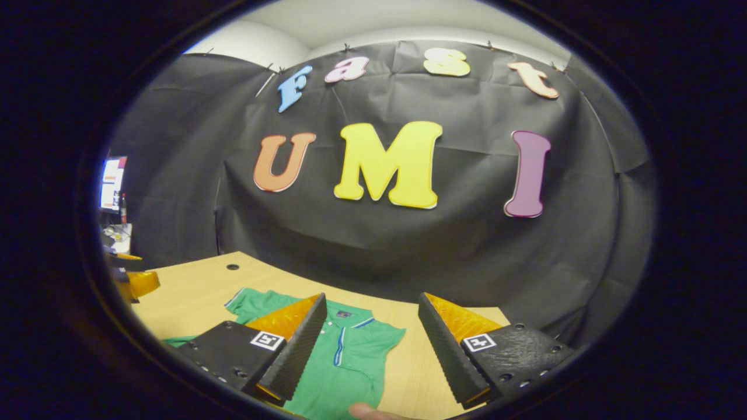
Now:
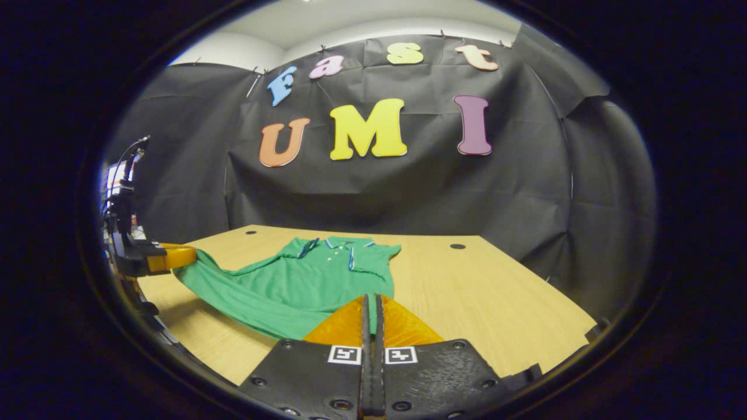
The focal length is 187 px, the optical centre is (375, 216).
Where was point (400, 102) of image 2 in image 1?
[437, 129]
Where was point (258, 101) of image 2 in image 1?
[265, 103]
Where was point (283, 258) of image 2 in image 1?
hidden
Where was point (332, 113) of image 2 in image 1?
[344, 132]
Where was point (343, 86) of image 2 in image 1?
[363, 96]
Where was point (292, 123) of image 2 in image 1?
[295, 138]
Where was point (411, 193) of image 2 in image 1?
[431, 257]
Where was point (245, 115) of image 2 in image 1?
[248, 118]
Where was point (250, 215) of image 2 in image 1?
[240, 238]
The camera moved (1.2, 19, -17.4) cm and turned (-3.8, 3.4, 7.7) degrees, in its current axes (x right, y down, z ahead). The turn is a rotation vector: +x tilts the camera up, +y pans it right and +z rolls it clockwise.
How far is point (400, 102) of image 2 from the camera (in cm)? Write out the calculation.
Match in image 1: (437, 129)
Lens distortion: too large to triangulate
Estimated depth ≈ 68.2 cm
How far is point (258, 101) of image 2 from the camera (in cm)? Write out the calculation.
Match in image 1: (265, 103)
Lens distortion: too large to triangulate
Estimated depth ≈ 84.2 cm
